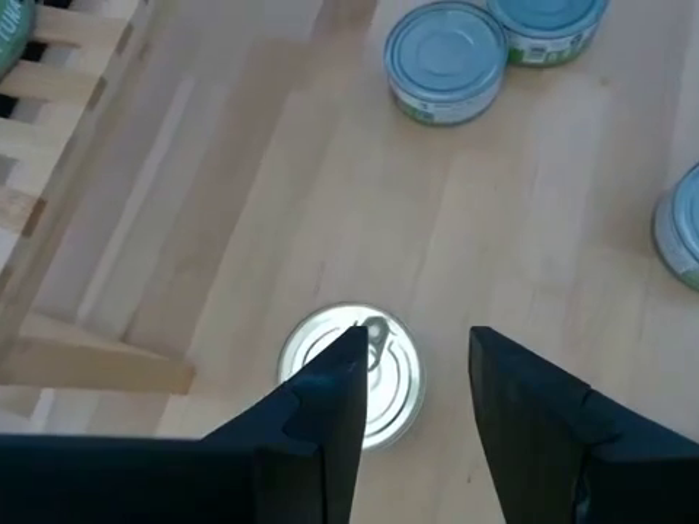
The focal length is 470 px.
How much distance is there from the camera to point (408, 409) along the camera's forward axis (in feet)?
0.827

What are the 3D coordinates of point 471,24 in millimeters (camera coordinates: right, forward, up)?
(86, 332, 169)

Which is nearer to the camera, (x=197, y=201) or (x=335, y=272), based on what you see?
(x=335, y=272)

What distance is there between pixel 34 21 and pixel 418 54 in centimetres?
22.7

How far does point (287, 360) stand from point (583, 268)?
7.70 inches

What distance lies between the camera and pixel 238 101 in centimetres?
37.8

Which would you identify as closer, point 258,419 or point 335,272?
point 258,419

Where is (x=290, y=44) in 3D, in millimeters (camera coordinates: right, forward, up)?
(-48, 388, 178)

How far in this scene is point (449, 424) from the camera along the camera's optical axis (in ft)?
0.934

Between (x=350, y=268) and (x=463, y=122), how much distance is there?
13.5cm

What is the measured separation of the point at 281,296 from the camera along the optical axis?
325mm

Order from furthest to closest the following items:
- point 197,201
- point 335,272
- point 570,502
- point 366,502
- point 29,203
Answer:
point 197,201, point 335,272, point 366,502, point 29,203, point 570,502

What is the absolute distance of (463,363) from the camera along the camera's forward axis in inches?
11.58

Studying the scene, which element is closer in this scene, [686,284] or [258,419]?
[258,419]

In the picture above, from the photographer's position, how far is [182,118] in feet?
1.249

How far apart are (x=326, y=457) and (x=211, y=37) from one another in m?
0.419

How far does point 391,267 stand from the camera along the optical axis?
1.047 ft

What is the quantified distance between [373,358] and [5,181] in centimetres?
18.7

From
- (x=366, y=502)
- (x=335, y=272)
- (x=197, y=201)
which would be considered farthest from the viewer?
(x=197, y=201)

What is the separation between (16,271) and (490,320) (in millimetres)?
248

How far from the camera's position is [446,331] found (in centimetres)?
30.1

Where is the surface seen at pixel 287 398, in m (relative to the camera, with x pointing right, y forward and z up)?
(-0.009, 0.069, -0.020)

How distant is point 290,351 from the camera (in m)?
0.270
